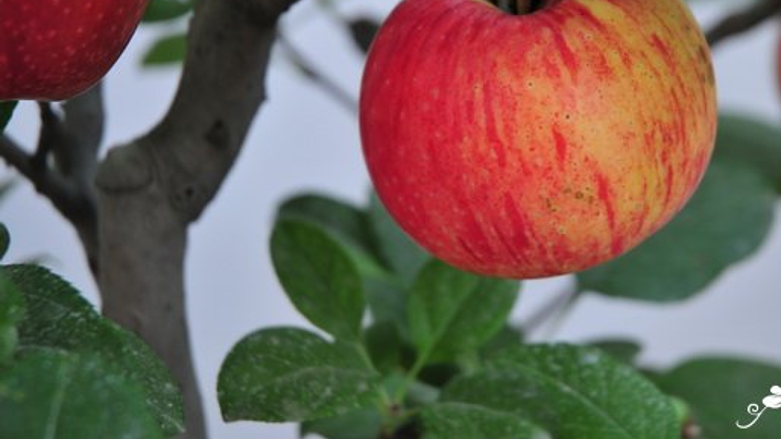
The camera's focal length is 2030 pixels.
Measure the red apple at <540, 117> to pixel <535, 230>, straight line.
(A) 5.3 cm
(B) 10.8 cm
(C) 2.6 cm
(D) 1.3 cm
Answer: (C) 2.6 cm
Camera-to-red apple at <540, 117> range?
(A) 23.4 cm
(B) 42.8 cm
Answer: (B) 42.8 cm
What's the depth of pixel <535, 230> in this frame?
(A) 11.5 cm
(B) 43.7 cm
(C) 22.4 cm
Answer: (B) 43.7 cm
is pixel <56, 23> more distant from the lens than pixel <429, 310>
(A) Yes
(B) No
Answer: (B) No
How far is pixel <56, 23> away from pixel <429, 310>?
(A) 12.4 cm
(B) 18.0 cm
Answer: (B) 18.0 cm
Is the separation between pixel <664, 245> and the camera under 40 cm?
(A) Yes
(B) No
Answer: (B) No
